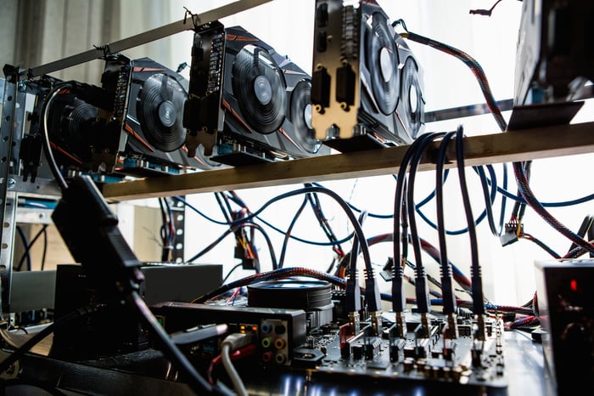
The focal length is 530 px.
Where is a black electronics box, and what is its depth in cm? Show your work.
Pixel: (116, 314)
Endpoints: (53, 333), (221, 268)
Span in the image = √((221 - 53)² + (333 - 268)²) = 180 px
True span ≈ 18.9 cm
Distance = focal length · true span / span in the image = 530 · 18.9 / 180 = 55.6 cm
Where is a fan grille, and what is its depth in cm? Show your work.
Pixel: (383, 64)
Endpoints: (378, 13), (389, 114)
Span in the image = √((389 - 378)² + (114 - 13)²) = 102 px
True span ≈ 10.4 cm
Distance = focal length · true span / span in the image = 530 · 10.4 / 102 = 54.0 cm
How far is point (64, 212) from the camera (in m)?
0.405
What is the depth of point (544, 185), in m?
0.734
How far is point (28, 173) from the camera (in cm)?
70.8
